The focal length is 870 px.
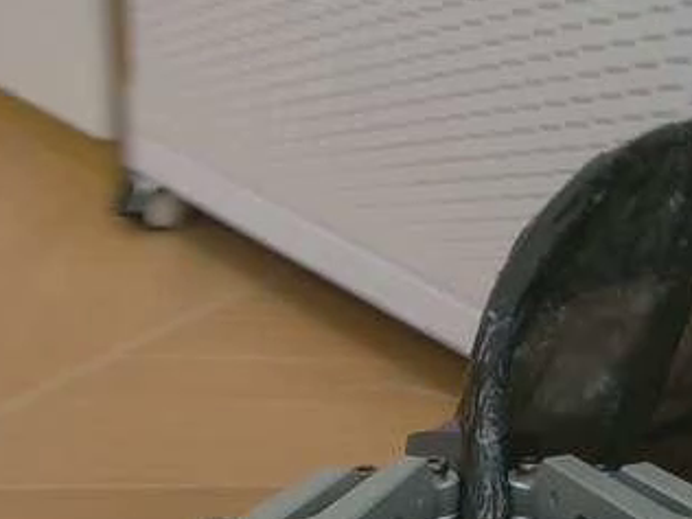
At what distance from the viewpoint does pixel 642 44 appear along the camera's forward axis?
47.5 centimetres

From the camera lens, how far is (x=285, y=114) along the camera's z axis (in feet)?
2.280

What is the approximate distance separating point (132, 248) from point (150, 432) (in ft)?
0.844

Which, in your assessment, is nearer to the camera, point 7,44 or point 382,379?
point 382,379

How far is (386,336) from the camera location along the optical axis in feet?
2.492

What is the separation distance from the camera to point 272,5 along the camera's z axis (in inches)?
26.13

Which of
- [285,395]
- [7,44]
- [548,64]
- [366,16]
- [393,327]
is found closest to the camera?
[548,64]

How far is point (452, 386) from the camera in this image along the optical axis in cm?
70.6

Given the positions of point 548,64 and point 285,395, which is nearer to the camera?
point 548,64

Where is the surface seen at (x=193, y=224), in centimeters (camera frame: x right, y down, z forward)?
(-15.3, -3.6, 89.9)

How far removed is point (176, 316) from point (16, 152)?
36.7 centimetres

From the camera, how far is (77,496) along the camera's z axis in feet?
1.906

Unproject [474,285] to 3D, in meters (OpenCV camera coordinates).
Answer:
(0.093, 0.019, 0.621)

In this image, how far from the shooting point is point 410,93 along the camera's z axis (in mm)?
601

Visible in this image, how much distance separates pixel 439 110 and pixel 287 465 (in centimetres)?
27.0

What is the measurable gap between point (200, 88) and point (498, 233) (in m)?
0.313

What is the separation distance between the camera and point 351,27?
2.026 ft

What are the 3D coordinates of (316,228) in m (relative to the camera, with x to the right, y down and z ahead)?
(-0.023, -0.025, 0.716)

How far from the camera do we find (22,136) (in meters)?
1.041

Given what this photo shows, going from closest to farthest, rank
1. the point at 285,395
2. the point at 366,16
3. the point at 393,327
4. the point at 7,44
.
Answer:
the point at 366,16 → the point at 285,395 → the point at 393,327 → the point at 7,44

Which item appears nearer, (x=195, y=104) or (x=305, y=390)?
(x=305, y=390)

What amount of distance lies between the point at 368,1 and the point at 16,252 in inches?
16.91

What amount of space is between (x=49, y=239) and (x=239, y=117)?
247mm
